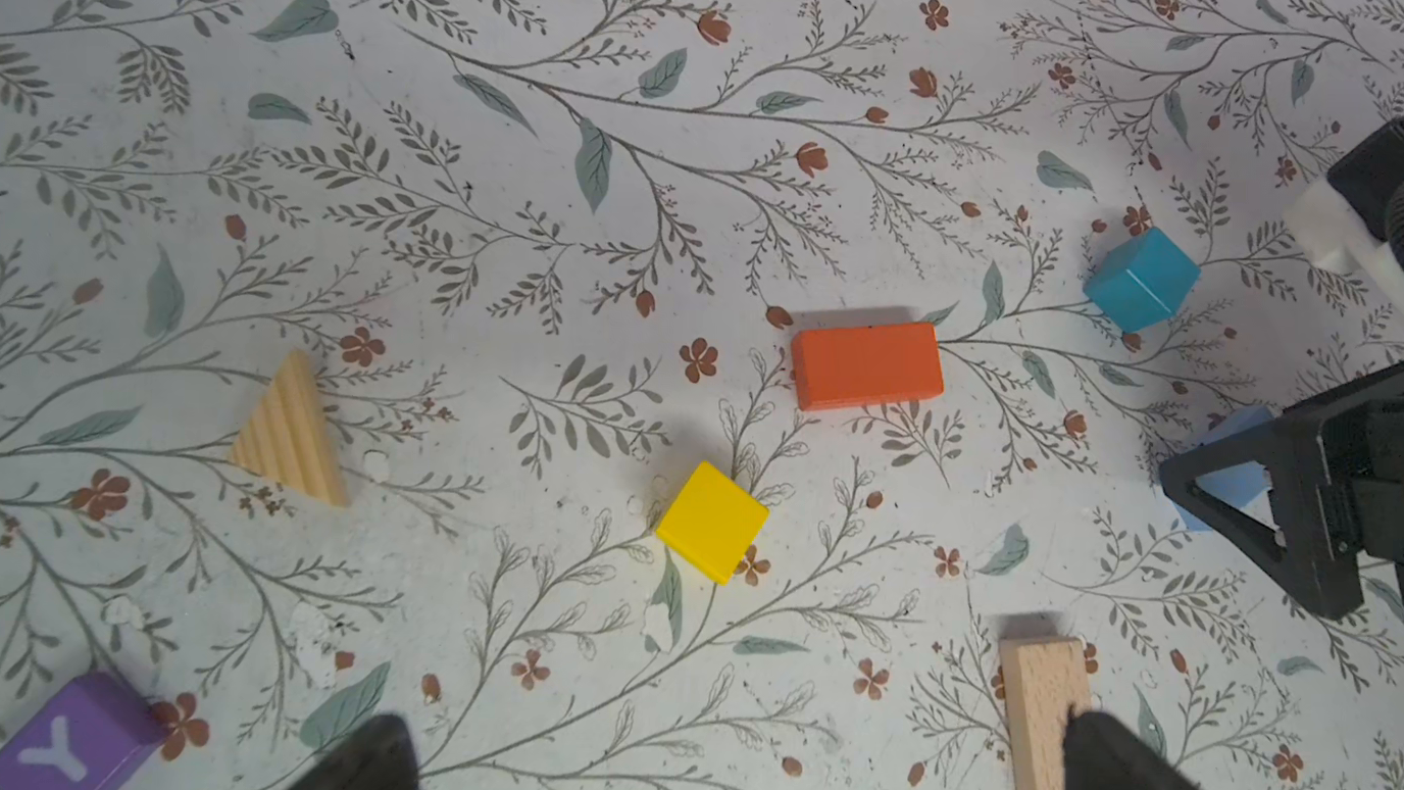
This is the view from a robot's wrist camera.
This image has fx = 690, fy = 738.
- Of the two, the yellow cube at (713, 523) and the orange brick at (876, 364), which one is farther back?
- The orange brick.
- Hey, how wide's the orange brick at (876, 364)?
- About 3.0cm.
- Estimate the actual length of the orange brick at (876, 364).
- About 6.3cm.
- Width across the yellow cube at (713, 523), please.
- About 3.0cm.
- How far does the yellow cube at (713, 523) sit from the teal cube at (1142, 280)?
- About 21.7cm.
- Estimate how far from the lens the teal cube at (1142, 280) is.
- About 30.6cm.
